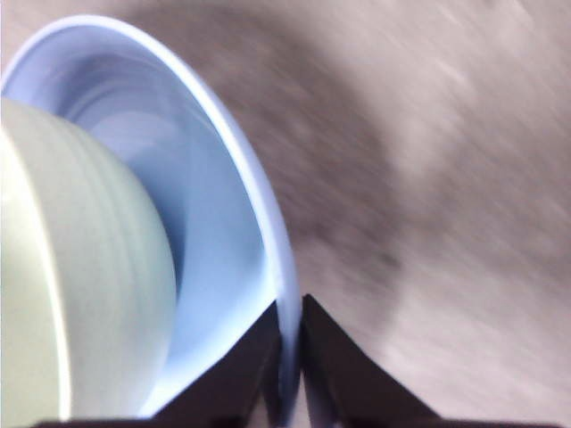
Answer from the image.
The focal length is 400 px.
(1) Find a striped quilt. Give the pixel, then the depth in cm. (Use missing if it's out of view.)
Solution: missing
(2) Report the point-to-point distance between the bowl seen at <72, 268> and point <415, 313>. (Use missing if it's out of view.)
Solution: 9.9 centimetres.
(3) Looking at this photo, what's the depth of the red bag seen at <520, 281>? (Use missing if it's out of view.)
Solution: missing
